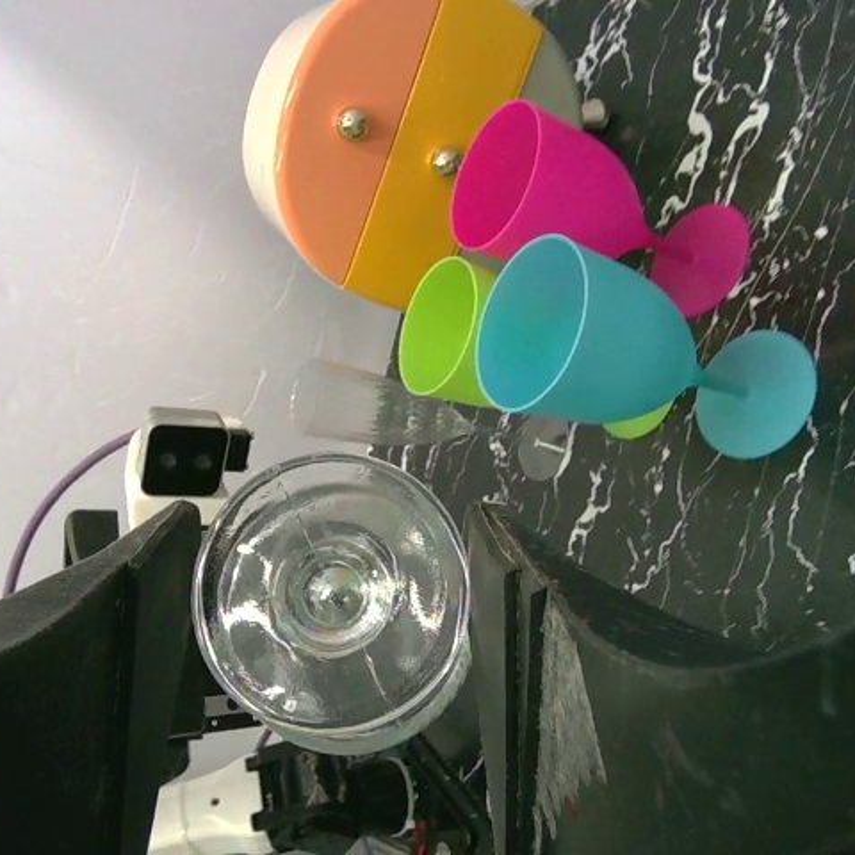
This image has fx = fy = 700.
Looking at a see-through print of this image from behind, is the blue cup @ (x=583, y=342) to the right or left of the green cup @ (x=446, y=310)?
left
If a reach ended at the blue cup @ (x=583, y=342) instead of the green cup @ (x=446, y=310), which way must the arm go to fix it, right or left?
left
